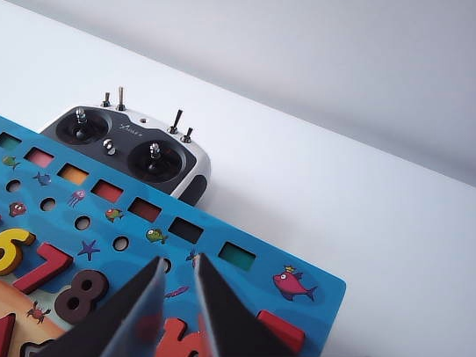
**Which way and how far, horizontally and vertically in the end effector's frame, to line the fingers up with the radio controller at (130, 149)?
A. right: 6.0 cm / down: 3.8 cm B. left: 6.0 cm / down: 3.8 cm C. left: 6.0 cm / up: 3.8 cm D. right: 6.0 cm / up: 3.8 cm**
B. left: 6.0 cm / down: 3.8 cm

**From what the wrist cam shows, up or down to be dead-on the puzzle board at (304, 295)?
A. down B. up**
A. down

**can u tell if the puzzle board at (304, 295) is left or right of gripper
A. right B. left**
A. right

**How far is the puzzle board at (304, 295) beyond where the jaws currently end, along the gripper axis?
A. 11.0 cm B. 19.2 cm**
A. 11.0 cm

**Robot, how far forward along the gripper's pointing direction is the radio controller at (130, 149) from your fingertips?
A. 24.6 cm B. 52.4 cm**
A. 24.6 cm

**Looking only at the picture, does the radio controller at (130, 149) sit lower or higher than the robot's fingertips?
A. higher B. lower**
A. higher

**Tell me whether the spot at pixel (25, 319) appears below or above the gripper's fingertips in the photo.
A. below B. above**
A. below

